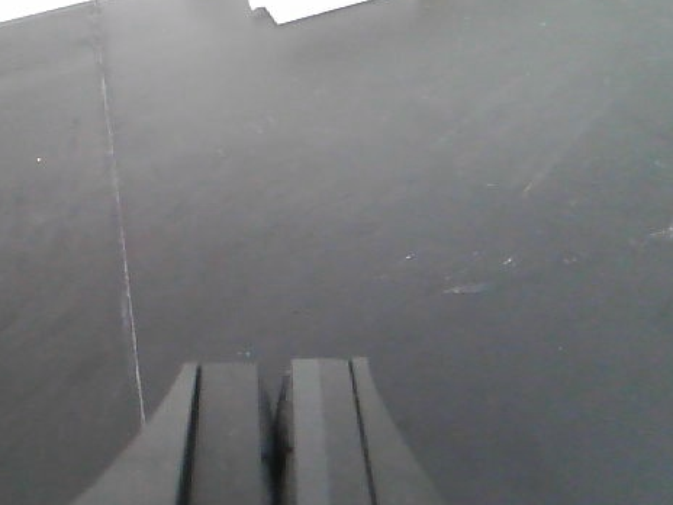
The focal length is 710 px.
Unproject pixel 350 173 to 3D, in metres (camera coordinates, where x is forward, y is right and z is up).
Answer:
(0.411, 0.008, 0.045)

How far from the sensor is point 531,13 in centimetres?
54.7

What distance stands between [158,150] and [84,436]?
0.225 meters

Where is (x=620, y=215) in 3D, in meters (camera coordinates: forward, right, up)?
(0.356, 0.134, 0.018)

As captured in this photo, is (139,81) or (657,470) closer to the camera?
(657,470)

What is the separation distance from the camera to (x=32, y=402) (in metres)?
0.303

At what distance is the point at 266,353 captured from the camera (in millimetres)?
312

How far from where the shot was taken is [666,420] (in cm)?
26.8

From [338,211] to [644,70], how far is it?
0.222 meters

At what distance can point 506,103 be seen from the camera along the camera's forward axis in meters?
0.450

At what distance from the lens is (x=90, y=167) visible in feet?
1.489

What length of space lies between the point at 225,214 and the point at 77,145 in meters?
0.153

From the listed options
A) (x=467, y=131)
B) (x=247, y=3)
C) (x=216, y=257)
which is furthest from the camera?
(x=247, y=3)

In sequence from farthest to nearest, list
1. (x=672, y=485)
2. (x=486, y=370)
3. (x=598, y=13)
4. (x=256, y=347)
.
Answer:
1. (x=598, y=13)
2. (x=256, y=347)
3. (x=486, y=370)
4. (x=672, y=485)

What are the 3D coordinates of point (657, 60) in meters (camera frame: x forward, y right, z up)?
(0.469, 0.201, 0.121)

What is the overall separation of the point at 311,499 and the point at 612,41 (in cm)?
48.5

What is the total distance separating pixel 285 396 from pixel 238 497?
0.084 feet

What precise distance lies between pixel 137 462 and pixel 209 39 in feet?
1.816

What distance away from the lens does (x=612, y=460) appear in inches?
10.17

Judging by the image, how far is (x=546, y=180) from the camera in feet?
1.261

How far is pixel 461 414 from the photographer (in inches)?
10.95

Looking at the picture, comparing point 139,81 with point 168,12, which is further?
point 168,12

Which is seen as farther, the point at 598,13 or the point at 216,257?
the point at 598,13
